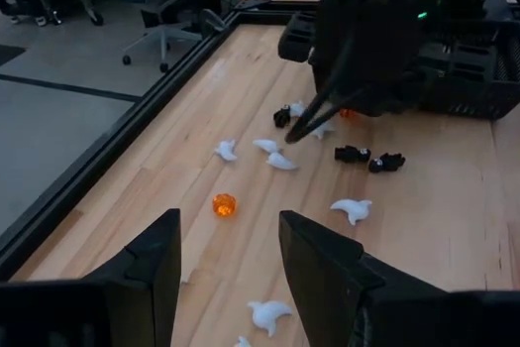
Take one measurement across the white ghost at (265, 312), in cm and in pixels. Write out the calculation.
Physical span ≈ 2.2 cm
Edge pixels: (256, 324), (275, 301)
Span in the image = √((275 - 256)² + (324 - 301)²) = 30 px
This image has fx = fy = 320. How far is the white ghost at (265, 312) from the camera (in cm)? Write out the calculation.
Depth = focal length × physical span / span in the image = 320 × 2.2 / 30 = 23.5 cm
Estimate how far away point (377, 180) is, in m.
0.313
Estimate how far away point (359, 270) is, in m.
0.068
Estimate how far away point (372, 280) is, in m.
0.064
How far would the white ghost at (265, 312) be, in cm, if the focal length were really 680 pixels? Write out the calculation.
Depth = focal length × physical span / span in the image = 680 × 2.2 / 30 = 49.9 cm
